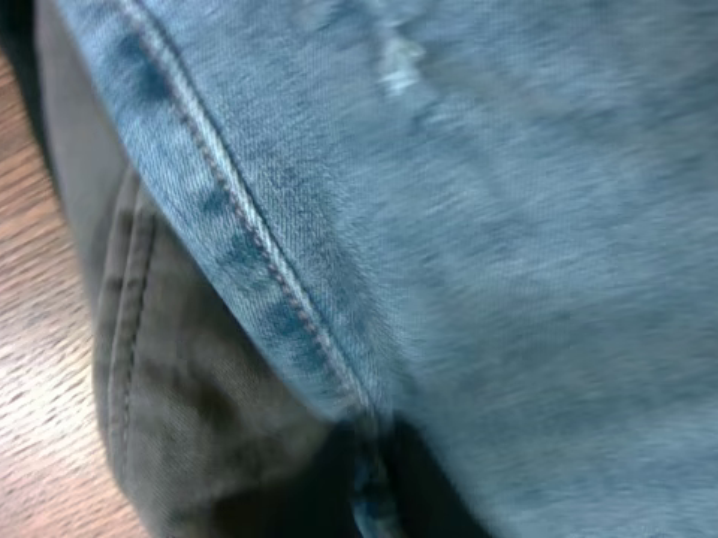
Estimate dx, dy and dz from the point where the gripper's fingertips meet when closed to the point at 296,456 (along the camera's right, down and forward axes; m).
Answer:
(-0.016, 0.005, 0.009)

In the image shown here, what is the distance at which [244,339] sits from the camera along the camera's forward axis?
0.10 m

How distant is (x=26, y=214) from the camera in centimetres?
12.0

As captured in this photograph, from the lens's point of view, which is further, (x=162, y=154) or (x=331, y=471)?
(x=162, y=154)

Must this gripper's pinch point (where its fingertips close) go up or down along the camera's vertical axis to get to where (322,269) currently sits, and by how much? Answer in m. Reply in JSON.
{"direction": "up", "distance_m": 0.034}

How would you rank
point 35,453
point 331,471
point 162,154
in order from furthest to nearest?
point 35,453 > point 162,154 > point 331,471

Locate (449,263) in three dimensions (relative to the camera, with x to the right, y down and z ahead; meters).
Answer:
(0.019, -0.001, 0.103)

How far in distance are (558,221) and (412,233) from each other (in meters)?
0.03

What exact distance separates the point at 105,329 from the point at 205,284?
1.00 inches

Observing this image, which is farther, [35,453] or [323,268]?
[35,453]

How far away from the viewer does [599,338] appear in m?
0.10

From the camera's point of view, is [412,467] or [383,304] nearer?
[412,467]

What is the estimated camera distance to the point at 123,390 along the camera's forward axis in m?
0.10

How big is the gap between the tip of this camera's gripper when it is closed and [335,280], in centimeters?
3.4

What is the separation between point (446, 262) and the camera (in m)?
0.10

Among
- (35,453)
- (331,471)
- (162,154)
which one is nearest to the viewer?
(331,471)

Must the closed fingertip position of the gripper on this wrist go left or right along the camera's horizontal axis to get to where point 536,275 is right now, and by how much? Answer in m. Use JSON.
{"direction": "right", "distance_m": 0.035}

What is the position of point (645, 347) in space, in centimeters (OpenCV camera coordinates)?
(6.3, 1.7, 10.5)

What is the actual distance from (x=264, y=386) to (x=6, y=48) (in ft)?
0.33

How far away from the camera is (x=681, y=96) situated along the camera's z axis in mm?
94

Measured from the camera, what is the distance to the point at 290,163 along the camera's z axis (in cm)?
9.6

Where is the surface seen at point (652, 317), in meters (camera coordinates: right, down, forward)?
(0.064, 0.011, 0.103)

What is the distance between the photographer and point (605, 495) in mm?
114

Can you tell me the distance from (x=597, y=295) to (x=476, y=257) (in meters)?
0.03

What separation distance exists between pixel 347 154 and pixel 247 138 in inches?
0.78

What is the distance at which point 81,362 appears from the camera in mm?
122

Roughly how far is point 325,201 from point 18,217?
0.08 meters
